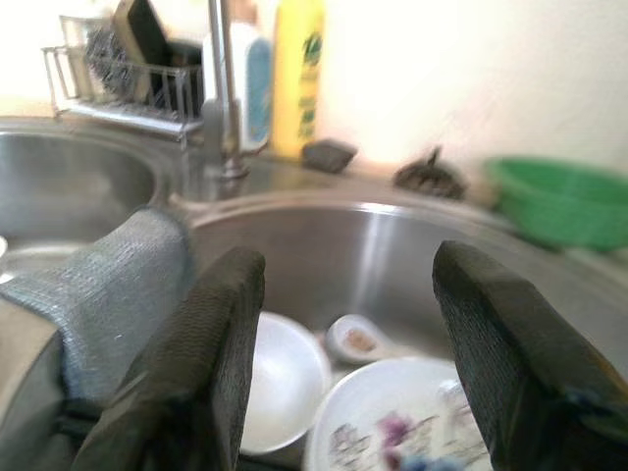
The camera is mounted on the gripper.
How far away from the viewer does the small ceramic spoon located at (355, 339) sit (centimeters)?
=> 39.6 centimeters
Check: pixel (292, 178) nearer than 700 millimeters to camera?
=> yes
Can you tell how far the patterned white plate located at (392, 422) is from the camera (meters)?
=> 0.341 meters
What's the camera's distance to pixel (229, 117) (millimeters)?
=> 364 millimeters
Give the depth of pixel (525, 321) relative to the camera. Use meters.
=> 0.063 meters
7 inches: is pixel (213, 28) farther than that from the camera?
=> yes
